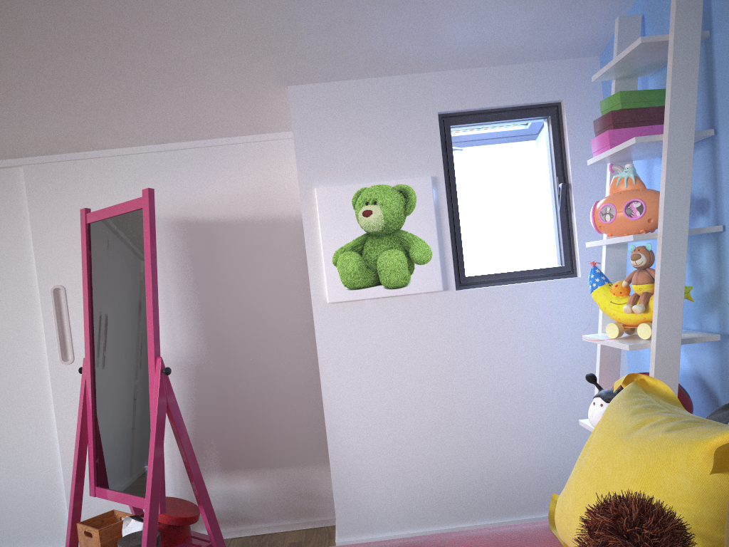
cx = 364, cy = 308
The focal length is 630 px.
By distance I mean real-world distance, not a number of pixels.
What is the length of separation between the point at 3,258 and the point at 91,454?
982 mm

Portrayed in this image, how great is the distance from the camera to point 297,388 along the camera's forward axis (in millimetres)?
2810

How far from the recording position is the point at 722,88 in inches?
67.6

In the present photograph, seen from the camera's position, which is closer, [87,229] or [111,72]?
[111,72]

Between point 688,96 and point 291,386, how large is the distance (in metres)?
1.87

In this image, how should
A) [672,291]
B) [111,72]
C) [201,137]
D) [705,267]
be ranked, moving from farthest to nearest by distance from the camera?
[201,137] → [111,72] → [705,267] → [672,291]

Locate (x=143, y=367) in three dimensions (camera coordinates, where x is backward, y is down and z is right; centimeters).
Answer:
(-226, 21, -79)

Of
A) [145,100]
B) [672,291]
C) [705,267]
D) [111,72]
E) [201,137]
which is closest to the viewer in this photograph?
[672,291]

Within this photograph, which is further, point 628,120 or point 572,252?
point 572,252

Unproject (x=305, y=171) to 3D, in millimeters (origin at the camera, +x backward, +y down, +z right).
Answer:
(-2412, -524, -227)

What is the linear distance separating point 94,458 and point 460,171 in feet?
6.01

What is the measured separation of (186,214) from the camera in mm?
2761

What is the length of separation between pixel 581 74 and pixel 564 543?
183cm

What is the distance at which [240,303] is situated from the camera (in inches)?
110

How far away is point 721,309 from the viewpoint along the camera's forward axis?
1.83 metres

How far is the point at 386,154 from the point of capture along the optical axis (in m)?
2.42

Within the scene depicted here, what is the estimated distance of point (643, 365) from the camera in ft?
7.74

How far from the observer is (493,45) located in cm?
229

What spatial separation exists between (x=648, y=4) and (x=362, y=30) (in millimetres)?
932

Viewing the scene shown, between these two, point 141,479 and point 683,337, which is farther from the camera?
point 141,479

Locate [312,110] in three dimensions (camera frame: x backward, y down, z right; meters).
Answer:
(-2.40, -0.75, -0.20)

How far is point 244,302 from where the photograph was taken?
9.14ft

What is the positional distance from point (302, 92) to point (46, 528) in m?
2.19
